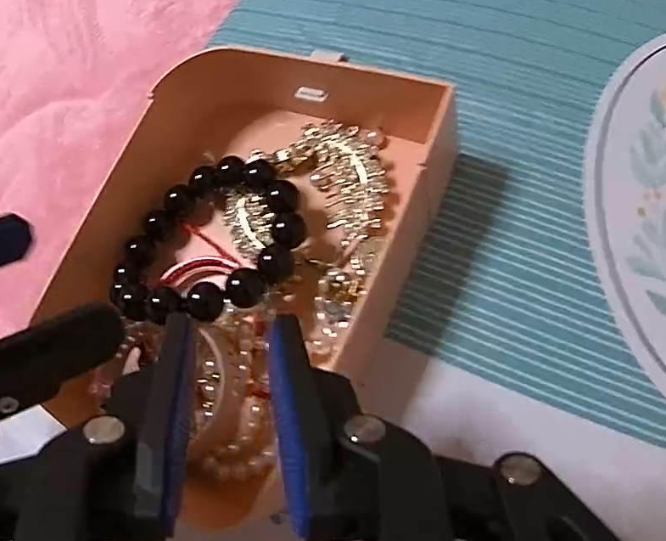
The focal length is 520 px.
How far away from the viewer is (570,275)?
194 millimetres

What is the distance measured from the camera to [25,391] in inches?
4.15

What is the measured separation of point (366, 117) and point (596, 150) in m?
0.107

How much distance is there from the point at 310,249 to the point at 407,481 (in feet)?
0.508

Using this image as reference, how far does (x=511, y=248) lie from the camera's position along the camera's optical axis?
204 millimetres

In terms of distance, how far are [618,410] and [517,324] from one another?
0.182 feet

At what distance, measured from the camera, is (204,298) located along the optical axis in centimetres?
18.1

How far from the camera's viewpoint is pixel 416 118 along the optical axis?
0.206 metres

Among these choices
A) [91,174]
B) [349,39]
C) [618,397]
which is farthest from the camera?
[91,174]

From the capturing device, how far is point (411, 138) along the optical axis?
22.3 cm

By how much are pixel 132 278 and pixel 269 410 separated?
0.264ft

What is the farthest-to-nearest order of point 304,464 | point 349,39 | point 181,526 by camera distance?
point 349,39, point 181,526, point 304,464

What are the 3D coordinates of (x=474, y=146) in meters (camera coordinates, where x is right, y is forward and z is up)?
(0.064, 0.221, 0.053)

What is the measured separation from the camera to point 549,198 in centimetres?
20.6

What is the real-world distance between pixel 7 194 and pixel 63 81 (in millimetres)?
148

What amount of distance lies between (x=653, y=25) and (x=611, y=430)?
0.198 meters

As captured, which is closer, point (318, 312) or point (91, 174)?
point (318, 312)

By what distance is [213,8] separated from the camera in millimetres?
471

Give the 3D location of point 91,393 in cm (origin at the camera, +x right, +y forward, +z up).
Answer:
(-10.4, 20.9, -5.8)

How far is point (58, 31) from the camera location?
21.24 inches

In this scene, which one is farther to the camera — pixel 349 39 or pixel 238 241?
pixel 349 39

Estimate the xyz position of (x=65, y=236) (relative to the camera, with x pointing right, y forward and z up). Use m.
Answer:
(-0.241, 0.427, 0.026)

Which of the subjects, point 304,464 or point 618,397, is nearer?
point 304,464
